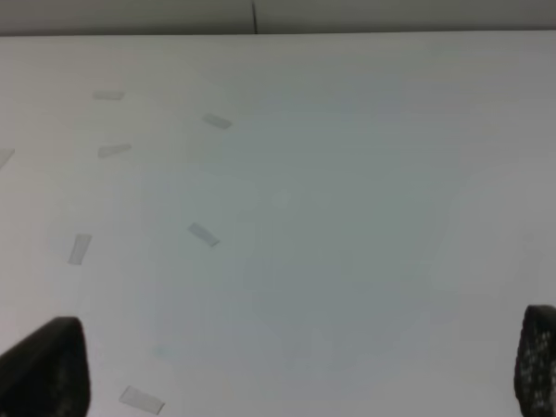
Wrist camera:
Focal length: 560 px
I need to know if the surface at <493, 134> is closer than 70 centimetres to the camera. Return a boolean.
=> True
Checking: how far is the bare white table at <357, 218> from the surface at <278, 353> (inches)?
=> Roughly 5.6 inches
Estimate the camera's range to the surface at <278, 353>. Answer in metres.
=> Roughly 0.404 metres
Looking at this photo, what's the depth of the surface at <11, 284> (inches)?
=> Roughly 18.0 inches
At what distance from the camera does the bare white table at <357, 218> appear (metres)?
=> Roughly 0.483 metres
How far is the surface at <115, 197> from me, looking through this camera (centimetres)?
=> Roughly 51.3 centimetres
